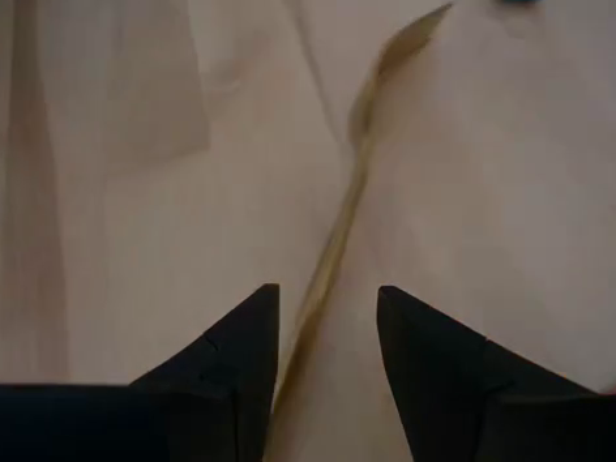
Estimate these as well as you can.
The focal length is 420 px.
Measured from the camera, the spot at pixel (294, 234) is 15 centimetres away.
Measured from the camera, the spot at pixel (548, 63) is 16 centimetres away.
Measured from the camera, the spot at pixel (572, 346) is 12 centimetres away.
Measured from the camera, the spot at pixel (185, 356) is 7 centimetres away.
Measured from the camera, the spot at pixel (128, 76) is 19 centimetres away.
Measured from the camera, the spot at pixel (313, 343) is 13 centimetres away.
